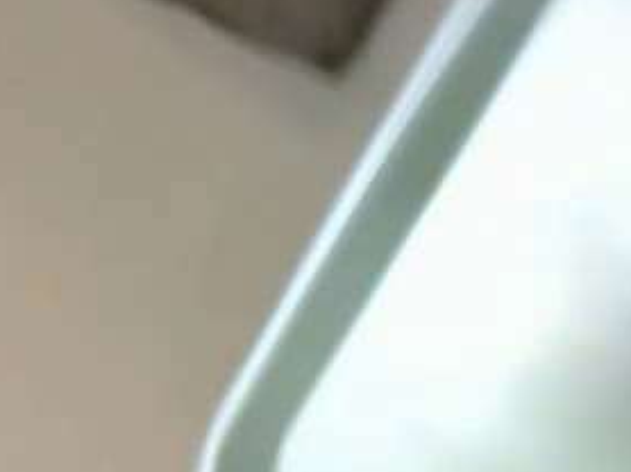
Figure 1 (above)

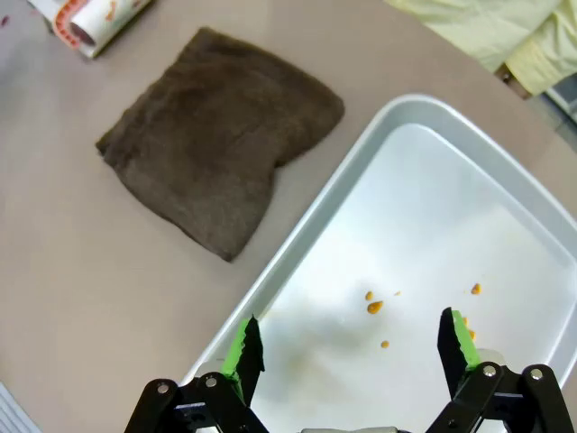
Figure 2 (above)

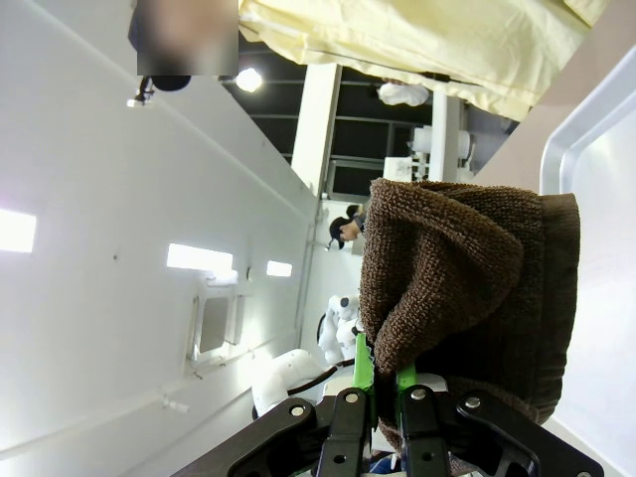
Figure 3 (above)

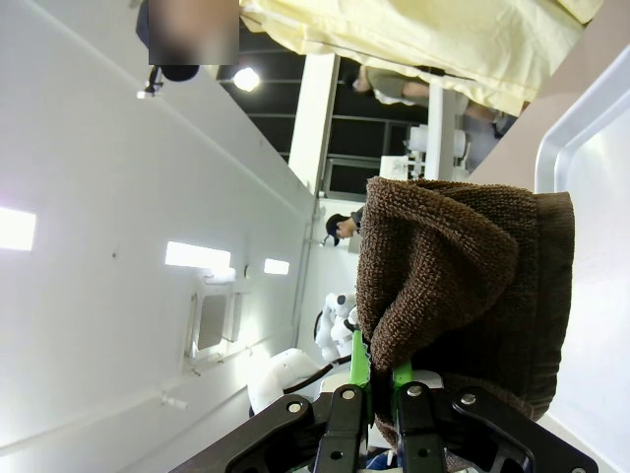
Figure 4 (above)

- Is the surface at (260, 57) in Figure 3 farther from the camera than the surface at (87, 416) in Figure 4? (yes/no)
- yes
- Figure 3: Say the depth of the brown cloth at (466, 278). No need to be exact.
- 0.11 m
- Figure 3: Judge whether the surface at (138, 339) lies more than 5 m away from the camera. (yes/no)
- no
